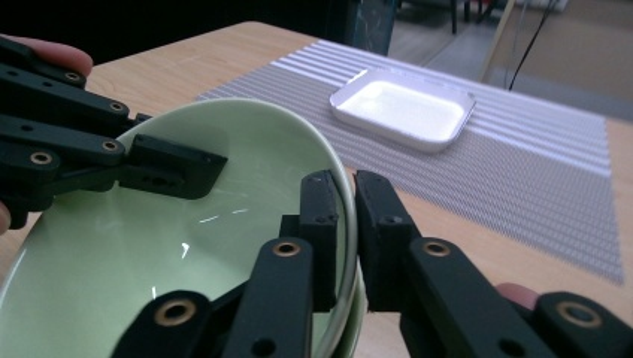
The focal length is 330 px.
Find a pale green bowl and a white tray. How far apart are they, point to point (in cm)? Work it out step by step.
Pale green bowl: pixel (124, 245), depth ≈ 13.3 cm
White tray: pixel (415, 111), depth ≈ 40.5 cm
Offset in the image plane ≈ 23.2 cm
Depth offset = 40.5 − 13.3 = 27.2 cm
Total distance = √(offset in the image plane² + depth offset²) = √(23.2² + 27.2²) = 35.8 cm
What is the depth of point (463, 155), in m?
0.34
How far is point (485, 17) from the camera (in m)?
3.31
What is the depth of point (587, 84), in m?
1.28
